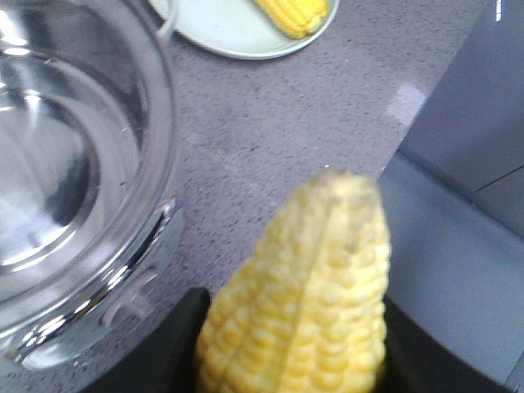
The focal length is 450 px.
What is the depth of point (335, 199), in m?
0.082
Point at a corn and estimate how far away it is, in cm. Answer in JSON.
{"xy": [291, 343], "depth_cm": 8.0}
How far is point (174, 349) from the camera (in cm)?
8.5
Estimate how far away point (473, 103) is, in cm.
109.2
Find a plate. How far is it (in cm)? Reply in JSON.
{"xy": [233, 29], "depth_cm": 44.1}
